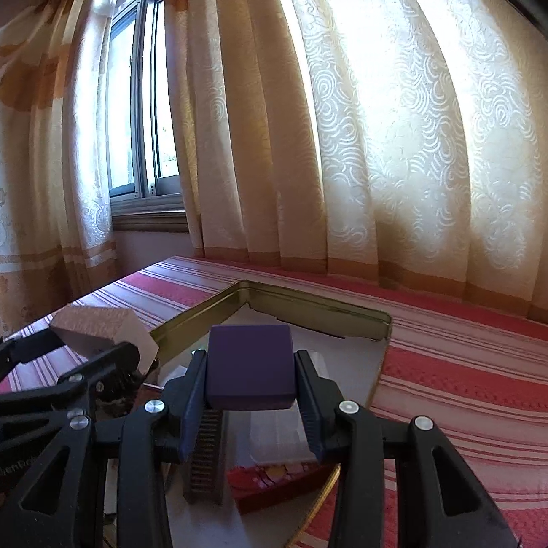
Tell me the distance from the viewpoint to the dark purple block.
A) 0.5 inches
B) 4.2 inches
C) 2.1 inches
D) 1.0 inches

B)

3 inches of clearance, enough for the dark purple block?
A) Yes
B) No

A)

